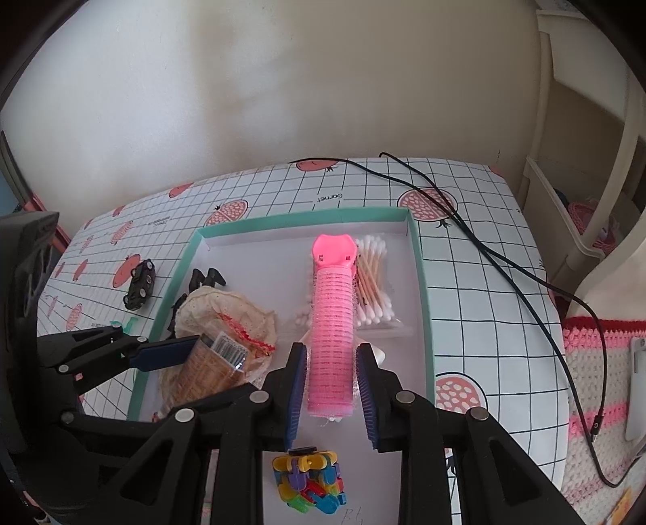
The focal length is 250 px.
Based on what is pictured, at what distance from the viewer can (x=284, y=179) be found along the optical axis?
32.6 cm

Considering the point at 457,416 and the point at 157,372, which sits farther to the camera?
the point at 157,372

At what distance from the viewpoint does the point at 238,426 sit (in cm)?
6.2

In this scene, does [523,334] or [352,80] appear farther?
[352,80]

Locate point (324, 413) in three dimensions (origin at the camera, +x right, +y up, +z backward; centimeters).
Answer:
(-0.1, -6.5, -11.3)

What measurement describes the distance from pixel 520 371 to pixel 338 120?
407mm

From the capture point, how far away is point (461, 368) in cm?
14.8

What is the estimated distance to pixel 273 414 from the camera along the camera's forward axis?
73mm

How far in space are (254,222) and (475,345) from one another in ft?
0.74

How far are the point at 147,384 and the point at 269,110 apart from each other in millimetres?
424

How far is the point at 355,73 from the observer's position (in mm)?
264

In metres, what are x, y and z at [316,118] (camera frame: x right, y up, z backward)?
(-0.016, 0.272, -0.340)

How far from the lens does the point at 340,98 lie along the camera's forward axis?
0.30m

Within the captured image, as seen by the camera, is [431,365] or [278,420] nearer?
[278,420]

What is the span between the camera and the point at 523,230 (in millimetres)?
200

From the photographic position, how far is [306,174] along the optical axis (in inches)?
12.68

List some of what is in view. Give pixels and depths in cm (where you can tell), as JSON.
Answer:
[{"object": "teal-rimmed white tray", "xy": [424, 299], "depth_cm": 15.4}, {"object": "brown snack packet", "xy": [214, 363], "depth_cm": 12.9}, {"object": "black toy car", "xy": [140, 285], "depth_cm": 23.1}, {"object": "white shelf", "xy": [584, 197]}, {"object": "black cable", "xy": [515, 288]}, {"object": "pink hair roller", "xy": [332, 323], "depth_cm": 12.6}]

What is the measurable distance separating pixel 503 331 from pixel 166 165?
0.68 metres
